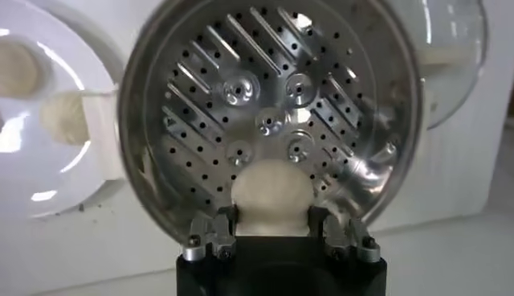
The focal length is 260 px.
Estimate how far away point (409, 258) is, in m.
0.50
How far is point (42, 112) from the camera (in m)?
0.39
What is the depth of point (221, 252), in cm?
14.6
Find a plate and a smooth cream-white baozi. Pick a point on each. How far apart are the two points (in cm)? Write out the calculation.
Plate: at (50, 174), depth ≈ 41.2 cm
Smooth cream-white baozi: at (61, 112), depth ≈ 38.8 cm
Offset in the image plane ≈ 10.1 cm
Depth offset = 41.2 - 38.8 = 2.4 cm
Total distance = sqrt(offset in the image plane^2 + depth offset^2) = sqrt(10.1^2 + 2.4^2) = 10.4 cm
